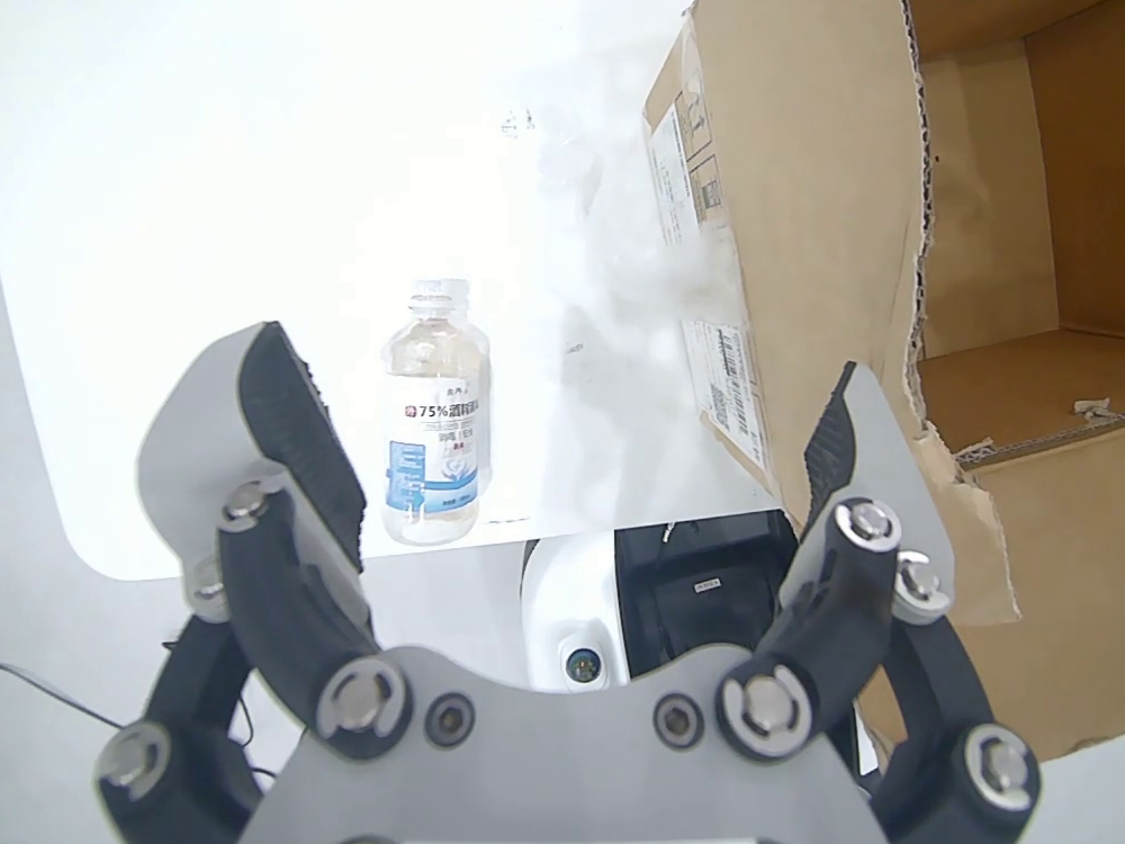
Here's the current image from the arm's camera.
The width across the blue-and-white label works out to 0.057 m.
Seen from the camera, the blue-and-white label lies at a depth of 0.350 m.
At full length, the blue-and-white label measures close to 0.090 m.
